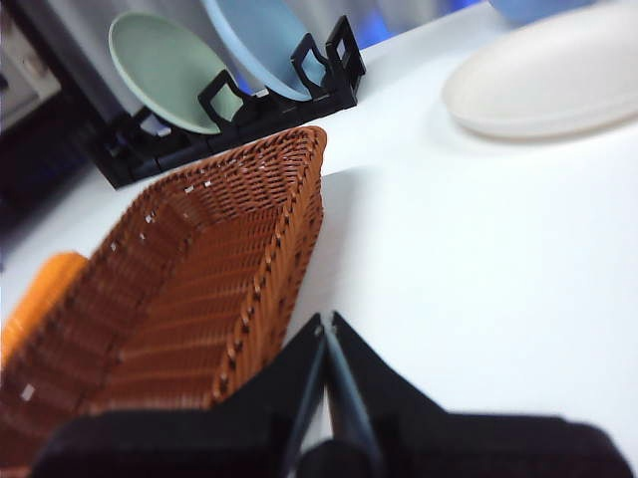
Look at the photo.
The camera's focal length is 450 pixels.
closest to lens, the point at (x=286, y=134) or the point at (x=569, y=320):
The point at (x=569, y=320).
the point at (x=297, y=181) depth (from camera):
31.0 centimetres.
sensor-to-point at (x=23, y=104) distance:
75.2 centimetres.
